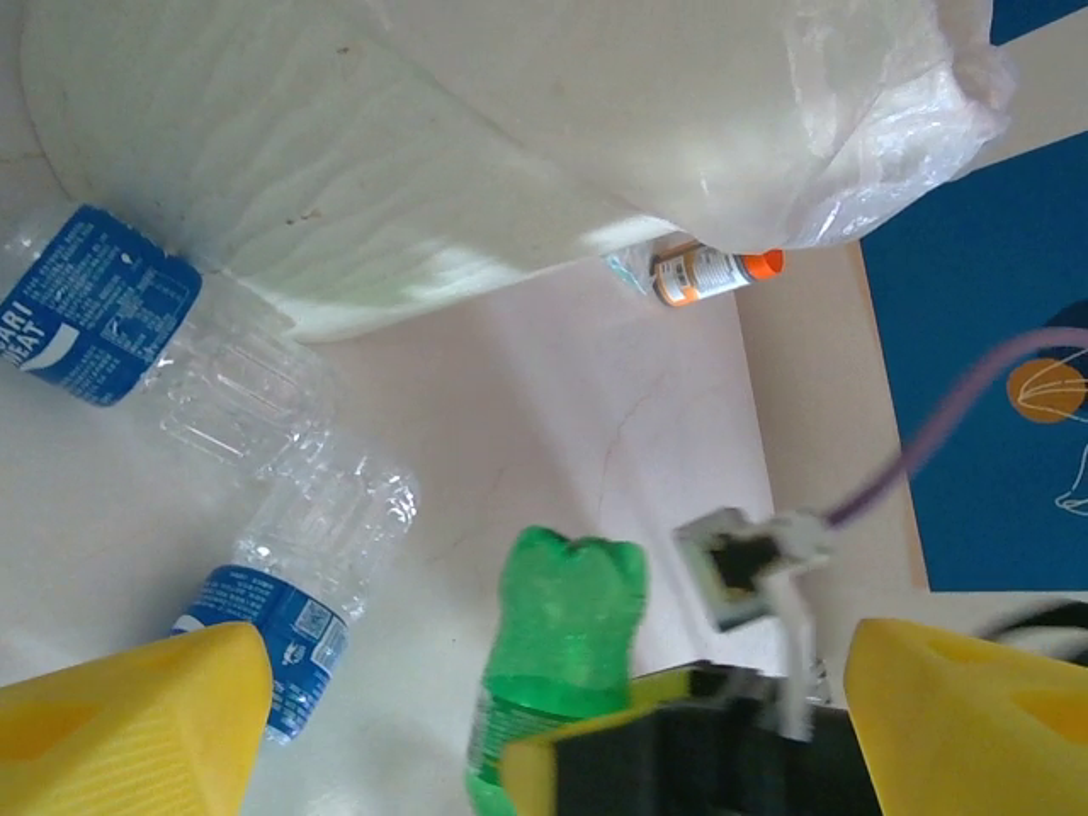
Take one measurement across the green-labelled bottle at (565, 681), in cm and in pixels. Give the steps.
Actual span ≈ 5.9 cm
Edges: (487, 666), (628, 693)
Span in pixels = √((628 − 487)² + (693 − 666)²) = 144 px
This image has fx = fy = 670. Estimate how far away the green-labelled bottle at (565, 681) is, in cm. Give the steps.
Distance from the camera = focal length × actual span / span in pixels = 670 × 5.9 / 144 = 27.5 cm
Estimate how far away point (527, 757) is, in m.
0.226
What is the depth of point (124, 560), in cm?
26.8
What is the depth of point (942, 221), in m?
0.679
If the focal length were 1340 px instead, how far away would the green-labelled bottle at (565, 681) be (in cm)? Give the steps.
Distance from the camera = focal length × actual span / span in pixels = 1340 × 5.9 / 144 = 54.9 cm
